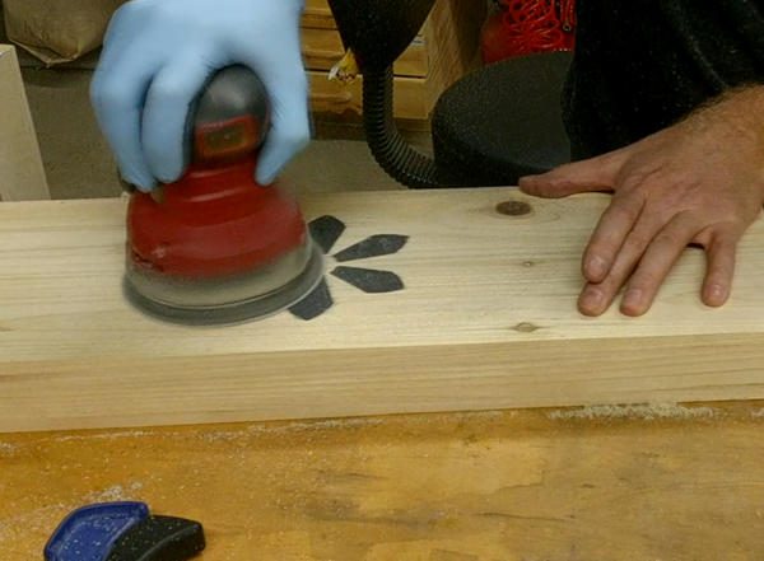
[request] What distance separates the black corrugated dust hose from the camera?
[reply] approximately 140.0 centimeters
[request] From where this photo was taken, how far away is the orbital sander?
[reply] approximately 88.8 centimeters
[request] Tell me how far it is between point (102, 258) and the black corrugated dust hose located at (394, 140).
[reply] approximately 47.8 centimeters
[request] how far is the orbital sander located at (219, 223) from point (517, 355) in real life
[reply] approximately 19.4 centimeters
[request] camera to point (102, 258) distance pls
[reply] approximately 97.8 centimeters
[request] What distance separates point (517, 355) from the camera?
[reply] approximately 90.5 centimeters
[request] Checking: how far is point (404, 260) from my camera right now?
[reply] approximately 97.3 centimeters
